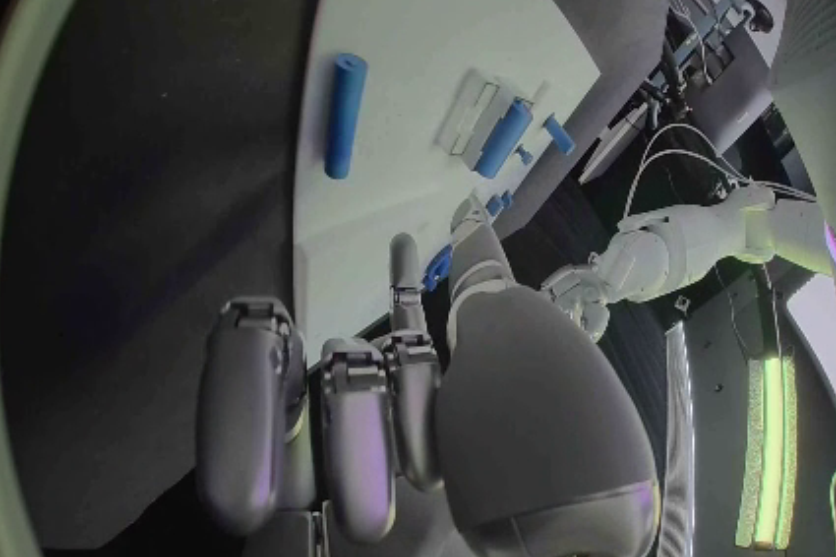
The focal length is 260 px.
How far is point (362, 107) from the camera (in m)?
0.119
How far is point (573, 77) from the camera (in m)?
0.249
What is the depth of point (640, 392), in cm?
167.4
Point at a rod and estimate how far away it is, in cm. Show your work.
Pixel: (343, 113)
Edge pixels: (338, 178), (351, 53)
Apparent size = √((351 - 338)² + (178 - 53)²) = 126 px
True size ≈ 4.9 cm
Depth = focal length × true size / apparent size = 260 × 4.9 / 126 = 10.1 cm
